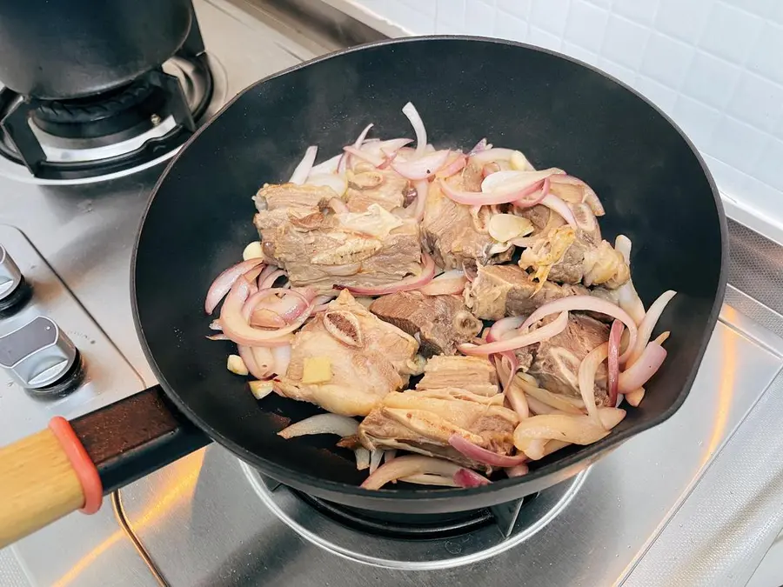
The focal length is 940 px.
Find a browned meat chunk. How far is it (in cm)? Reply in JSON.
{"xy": [337, 243], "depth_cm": 53.4}
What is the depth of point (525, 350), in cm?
49.0
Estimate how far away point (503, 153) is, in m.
0.583
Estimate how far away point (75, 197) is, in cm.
60.9
